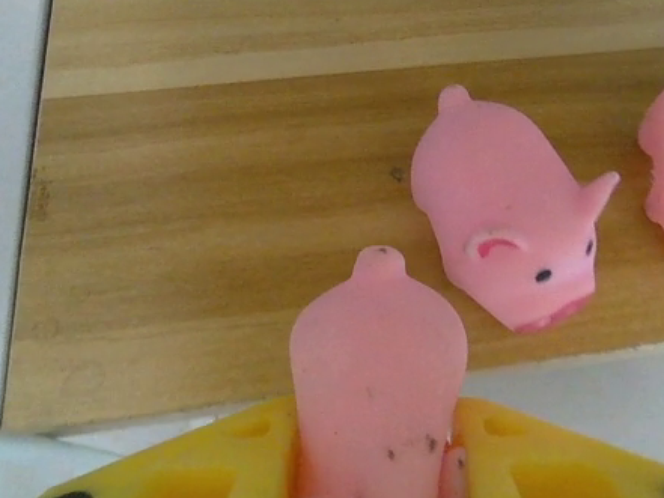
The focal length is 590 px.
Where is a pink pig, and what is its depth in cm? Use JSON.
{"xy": [377, 367], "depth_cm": 7.6}
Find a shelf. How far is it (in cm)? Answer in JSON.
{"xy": [190, 226], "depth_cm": 13.1}
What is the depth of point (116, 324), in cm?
12.1
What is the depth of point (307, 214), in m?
0.13
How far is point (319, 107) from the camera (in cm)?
14.7
